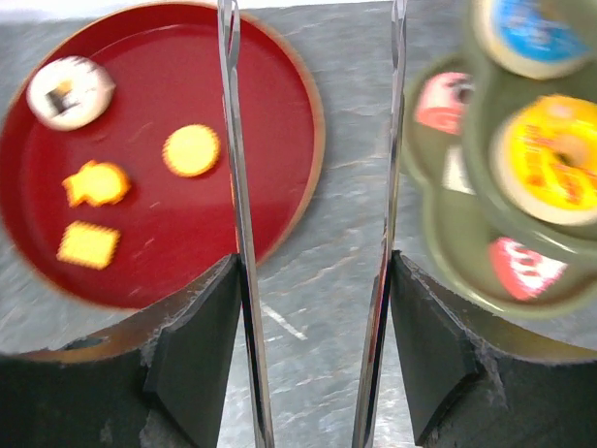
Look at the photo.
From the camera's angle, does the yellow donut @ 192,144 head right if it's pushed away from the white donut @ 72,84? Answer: Yes.
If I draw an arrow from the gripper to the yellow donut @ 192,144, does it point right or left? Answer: Left.
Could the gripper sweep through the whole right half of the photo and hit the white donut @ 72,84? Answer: No.
